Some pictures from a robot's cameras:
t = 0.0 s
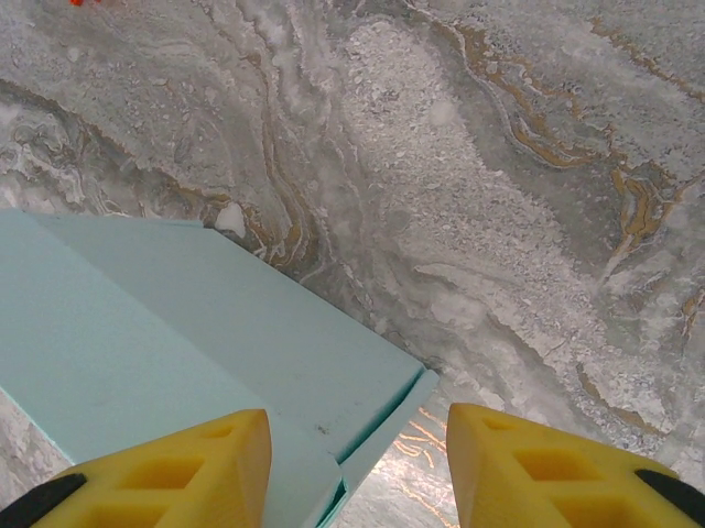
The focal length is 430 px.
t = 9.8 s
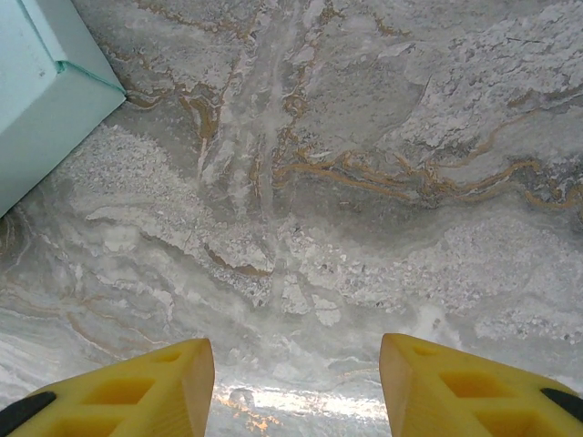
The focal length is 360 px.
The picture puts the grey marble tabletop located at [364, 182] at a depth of 168 mm.
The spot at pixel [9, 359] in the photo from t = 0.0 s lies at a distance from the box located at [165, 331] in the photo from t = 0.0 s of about 39 mm.
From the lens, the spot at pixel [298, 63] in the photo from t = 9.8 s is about 176 mm away.
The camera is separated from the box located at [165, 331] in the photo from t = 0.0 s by 134 mm.
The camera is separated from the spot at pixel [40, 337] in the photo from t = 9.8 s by 222 mm.
